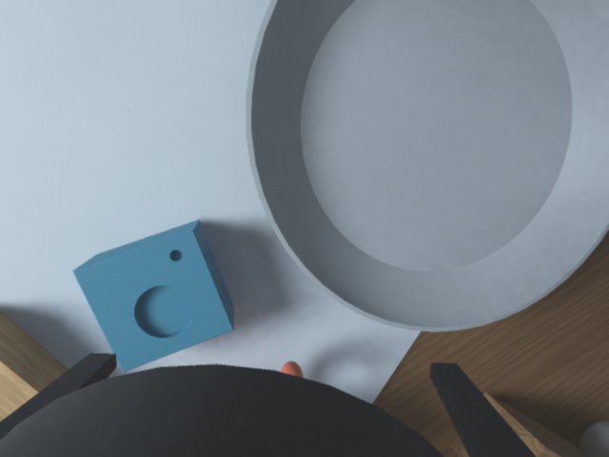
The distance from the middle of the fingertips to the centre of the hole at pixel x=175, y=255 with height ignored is 4.1 centimetres.
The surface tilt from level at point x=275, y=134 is 36°.
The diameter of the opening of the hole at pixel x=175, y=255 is 0.6 centimetres.
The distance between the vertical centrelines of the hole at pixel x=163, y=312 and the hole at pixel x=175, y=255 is 3.2 centimetres.
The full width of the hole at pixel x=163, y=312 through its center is 3.0 centimetres.
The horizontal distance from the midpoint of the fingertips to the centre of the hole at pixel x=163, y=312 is 5.4 centimetres.
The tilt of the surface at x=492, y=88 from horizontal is 0°.
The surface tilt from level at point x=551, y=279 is 48°.
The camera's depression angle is 75°.
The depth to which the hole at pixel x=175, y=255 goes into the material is 0.3 centimetres.
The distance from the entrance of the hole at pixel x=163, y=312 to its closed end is 0.4 centimetres.
